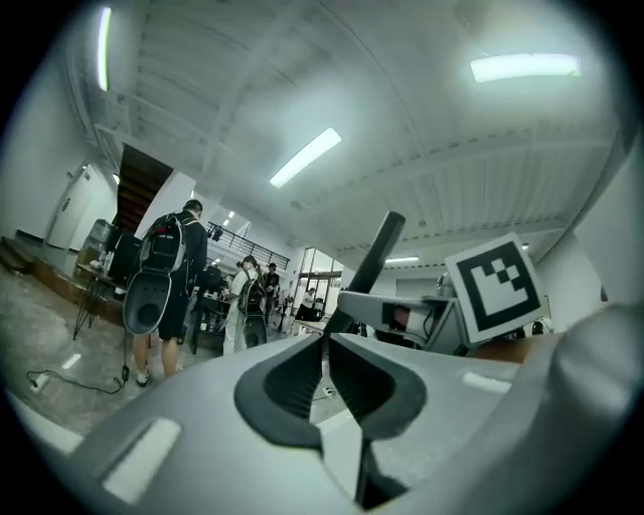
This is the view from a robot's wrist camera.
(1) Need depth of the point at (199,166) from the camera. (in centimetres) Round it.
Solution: 204 cm
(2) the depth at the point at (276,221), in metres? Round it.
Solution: 3.25 m
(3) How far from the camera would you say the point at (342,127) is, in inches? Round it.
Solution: 55 in
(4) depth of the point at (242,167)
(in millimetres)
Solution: 2156 mm
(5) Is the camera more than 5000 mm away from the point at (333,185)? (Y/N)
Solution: N
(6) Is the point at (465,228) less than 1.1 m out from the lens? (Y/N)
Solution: N
